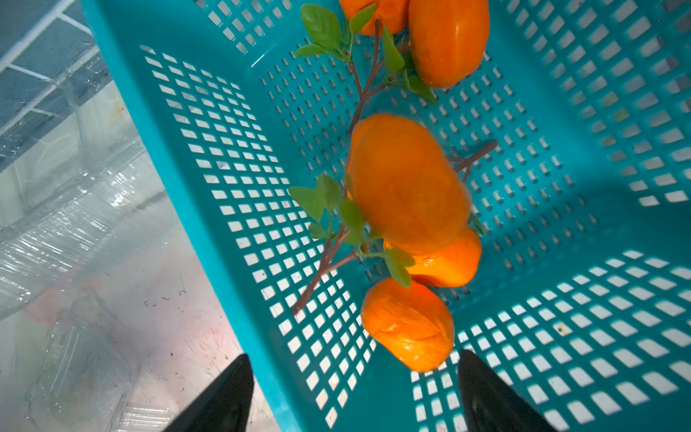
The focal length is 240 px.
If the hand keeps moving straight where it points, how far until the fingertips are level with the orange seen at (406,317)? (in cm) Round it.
Approx. 4 cm.

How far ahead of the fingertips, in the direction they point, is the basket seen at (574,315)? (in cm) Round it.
Approx. 5 cm.

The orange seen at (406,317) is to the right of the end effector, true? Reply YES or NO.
YES.

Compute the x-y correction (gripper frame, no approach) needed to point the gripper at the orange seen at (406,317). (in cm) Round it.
3 cm to the right; 2 cm down.

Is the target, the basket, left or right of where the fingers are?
Right.

